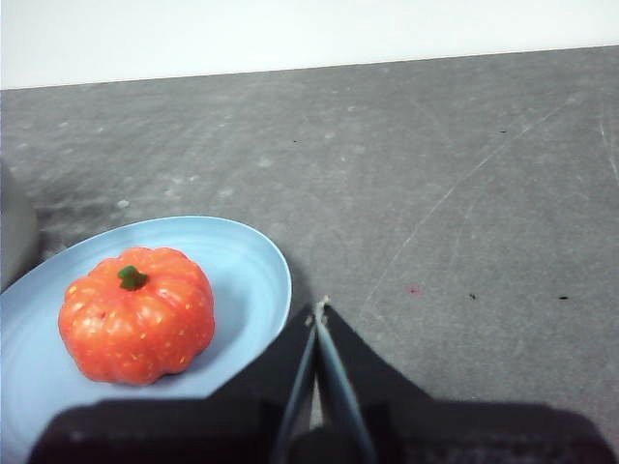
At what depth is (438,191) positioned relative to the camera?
1.253ft

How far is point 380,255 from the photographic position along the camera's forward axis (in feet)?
1.06

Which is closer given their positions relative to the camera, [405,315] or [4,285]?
[405,315]

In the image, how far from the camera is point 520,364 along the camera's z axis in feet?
0.78

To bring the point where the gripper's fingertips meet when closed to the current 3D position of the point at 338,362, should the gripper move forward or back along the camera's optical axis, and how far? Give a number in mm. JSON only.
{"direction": "back", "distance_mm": 42}

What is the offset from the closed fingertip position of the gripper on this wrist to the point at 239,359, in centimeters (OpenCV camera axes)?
(-4.6, 5.1, 12.6)

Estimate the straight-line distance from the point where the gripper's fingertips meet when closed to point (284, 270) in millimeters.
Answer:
152

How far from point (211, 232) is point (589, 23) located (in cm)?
64.6

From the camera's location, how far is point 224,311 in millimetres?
293

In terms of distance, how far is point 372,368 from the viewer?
0.294ft

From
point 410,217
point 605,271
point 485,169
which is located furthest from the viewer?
point 485,169

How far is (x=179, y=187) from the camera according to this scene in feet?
1.46

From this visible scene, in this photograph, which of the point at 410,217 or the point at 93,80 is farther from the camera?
the point at 93,80

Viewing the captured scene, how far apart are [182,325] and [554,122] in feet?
1.41

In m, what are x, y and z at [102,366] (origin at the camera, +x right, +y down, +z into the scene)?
(-0.110, 0.070, 0.224)

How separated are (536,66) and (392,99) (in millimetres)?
217

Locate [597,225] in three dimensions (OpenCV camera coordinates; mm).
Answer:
(205, -4, 321)

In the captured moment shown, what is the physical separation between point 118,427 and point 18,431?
0.787ft

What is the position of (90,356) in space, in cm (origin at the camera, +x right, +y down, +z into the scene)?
(-11.4, 6.3, 22.1)

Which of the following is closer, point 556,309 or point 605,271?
point 556,309

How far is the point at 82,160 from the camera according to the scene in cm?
52.7

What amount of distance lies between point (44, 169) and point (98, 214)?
0.536 feet

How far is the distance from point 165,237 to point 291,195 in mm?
119

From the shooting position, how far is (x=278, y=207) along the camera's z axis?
0.39m

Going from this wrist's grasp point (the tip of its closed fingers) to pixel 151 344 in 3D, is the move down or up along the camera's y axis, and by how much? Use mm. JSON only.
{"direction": "down", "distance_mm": 32}

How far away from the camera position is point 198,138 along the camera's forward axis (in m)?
0.54

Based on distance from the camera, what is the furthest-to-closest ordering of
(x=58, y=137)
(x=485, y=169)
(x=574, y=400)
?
(x=58, y=137), (x=485, y=169), (x=574, y=400)
